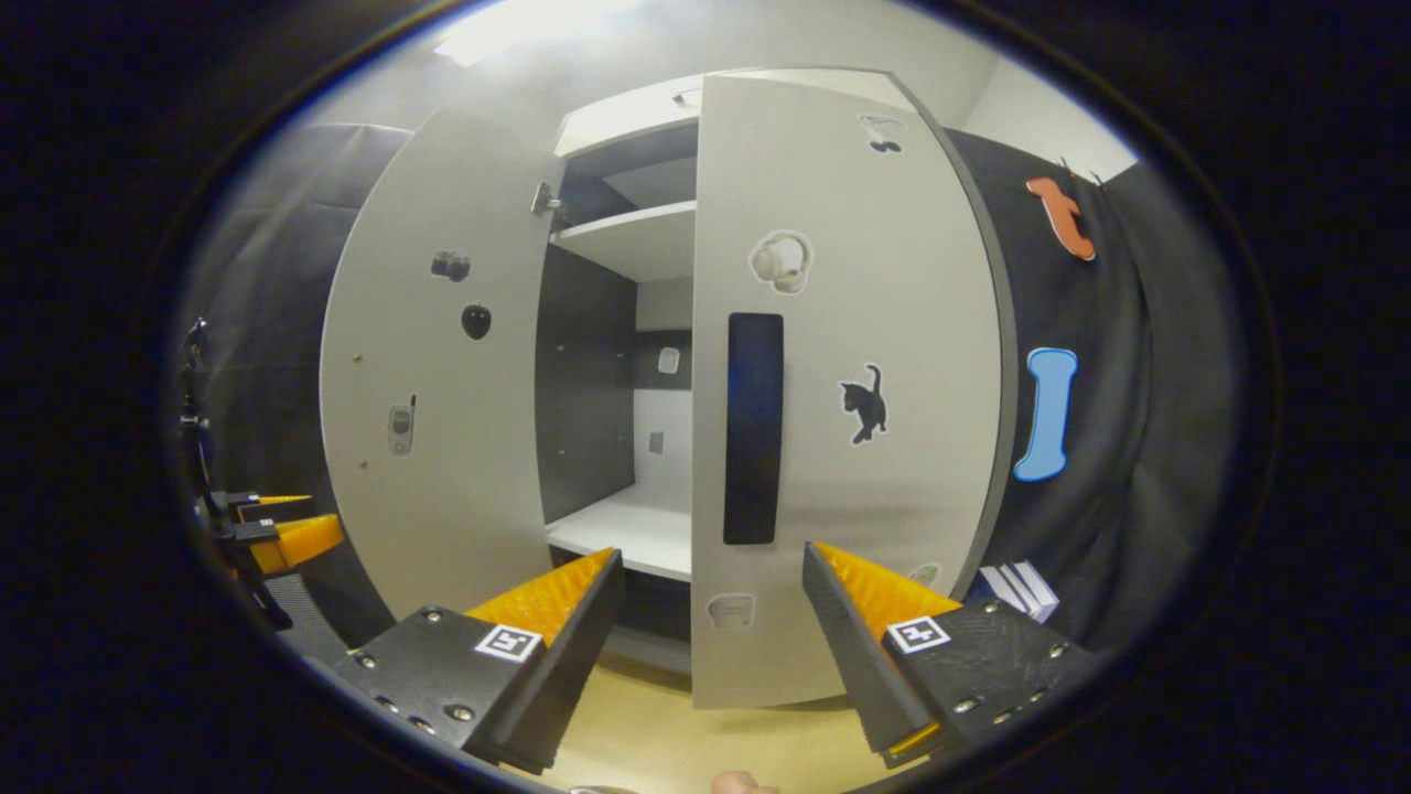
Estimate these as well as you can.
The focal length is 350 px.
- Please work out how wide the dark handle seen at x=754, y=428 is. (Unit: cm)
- Maybe 3.7 centimeters.
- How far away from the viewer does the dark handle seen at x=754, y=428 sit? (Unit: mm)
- Approximately 232 millimeters.
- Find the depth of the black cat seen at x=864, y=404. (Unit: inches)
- The camera is 9.0 inches from the black cat seen at x=864, y=404.
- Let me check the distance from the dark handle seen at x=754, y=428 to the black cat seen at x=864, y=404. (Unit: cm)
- It's about 8.1 centimeters.
